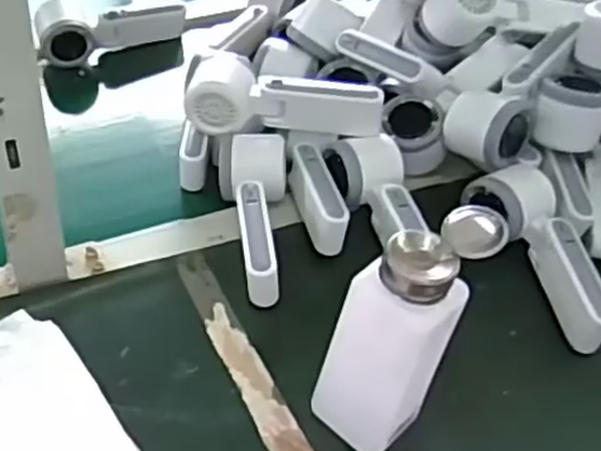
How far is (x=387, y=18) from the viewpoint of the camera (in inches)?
31.88

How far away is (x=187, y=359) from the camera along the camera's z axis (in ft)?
1.841

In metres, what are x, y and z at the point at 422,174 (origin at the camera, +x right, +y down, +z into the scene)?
(0.111, -0.048, 0.751)

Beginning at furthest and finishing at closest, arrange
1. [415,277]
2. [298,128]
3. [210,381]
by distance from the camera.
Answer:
1. [298,128]
2. [210,381]
3. [415,277]

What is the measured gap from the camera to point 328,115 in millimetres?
684

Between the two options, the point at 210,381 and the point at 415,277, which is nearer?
the point at 415,277

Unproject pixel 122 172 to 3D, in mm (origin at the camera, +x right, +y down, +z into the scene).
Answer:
(-174, -52, 739)

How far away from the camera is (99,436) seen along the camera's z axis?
0.458 m

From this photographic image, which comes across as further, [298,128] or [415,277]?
[298,128]

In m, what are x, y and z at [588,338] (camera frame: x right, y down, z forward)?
(0.208, 0.083, 0.607)

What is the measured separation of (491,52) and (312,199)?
0.245 meters

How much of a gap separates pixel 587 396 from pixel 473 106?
0.801 feet

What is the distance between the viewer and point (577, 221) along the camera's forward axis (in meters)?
0.677

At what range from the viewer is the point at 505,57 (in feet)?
2.433

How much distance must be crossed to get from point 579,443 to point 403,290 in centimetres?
21.6

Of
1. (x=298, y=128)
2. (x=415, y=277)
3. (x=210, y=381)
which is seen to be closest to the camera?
(x=415, y=277)

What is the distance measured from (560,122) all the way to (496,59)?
8.4 cm

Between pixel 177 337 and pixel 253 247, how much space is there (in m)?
0.088

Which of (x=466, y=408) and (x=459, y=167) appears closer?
(x=466, y=408)

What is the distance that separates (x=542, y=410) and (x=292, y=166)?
27.5 centimetres

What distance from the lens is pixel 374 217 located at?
668 mm

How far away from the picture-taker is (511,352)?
619mm

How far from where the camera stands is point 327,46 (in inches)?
30.05
